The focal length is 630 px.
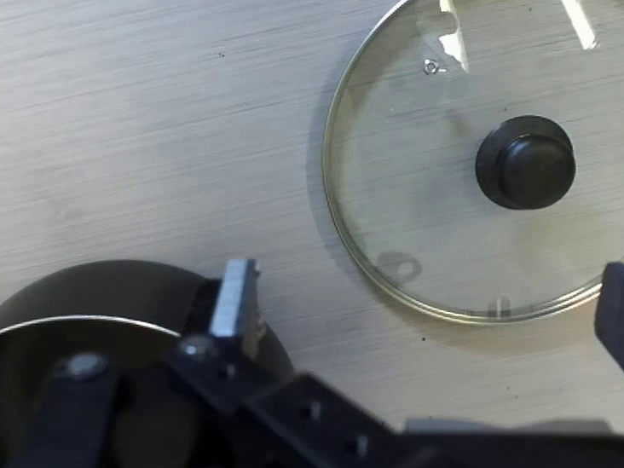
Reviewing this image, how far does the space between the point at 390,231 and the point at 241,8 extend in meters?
0.180

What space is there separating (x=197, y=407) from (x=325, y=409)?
0.027 metres

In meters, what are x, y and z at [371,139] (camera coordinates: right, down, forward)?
(0.040, -0.064, 0.418)

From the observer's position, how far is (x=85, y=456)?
8.7 cm

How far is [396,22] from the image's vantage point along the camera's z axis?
39.1 centimetres

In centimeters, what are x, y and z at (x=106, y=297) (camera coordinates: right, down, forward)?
(-11.7, 3.6, 35.9)

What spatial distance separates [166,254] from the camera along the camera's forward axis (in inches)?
17.60

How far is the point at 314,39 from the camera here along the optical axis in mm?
394

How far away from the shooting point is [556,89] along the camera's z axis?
1.339ft

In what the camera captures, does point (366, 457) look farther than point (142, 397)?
No

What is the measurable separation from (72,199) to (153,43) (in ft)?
0.401

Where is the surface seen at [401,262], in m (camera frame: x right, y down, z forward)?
(0.065, 0.021, 0.452)

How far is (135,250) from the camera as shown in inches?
17.52

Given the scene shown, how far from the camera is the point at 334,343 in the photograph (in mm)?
477

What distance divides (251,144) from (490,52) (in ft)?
0.546

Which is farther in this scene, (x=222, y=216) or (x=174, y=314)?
(x=222, y=216)

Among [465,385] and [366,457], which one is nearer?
[366,457]

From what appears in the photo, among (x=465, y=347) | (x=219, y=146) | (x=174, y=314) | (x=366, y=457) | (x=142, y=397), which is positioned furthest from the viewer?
(x=465, y=347)

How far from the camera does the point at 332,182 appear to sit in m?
0.429

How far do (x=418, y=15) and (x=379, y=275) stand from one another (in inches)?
7.07

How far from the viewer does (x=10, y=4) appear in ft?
1.257

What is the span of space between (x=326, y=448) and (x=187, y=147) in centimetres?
35.6

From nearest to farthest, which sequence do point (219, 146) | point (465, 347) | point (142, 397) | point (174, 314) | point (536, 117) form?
1. point (142, 397)
2. point (174, 314)
3. point (536, 117)
4. point (219, 146)
5. point (465, 347)
